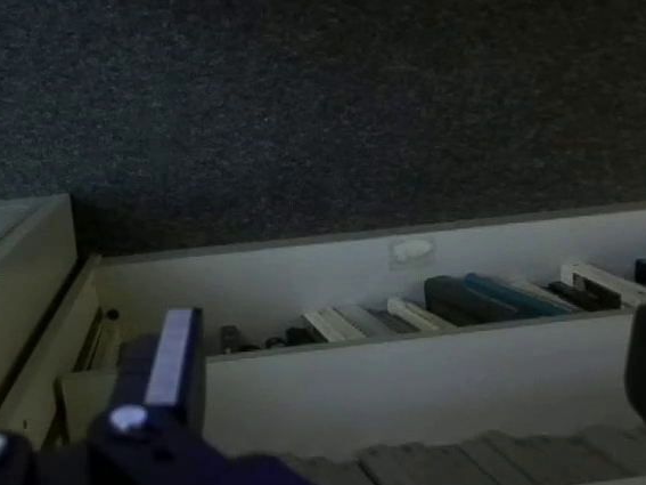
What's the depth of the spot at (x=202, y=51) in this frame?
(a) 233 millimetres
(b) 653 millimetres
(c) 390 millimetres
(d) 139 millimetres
(b) 653 millimetres
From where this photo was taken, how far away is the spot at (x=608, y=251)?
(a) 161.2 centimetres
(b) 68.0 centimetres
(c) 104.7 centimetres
(b) 68.0 centimetres
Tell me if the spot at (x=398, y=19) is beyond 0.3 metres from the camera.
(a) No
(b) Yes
(b) Yes
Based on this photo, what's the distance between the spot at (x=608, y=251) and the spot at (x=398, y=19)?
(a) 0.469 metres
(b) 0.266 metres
(b) 0.266 metres
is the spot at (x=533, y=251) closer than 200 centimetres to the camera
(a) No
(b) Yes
(b) Yes
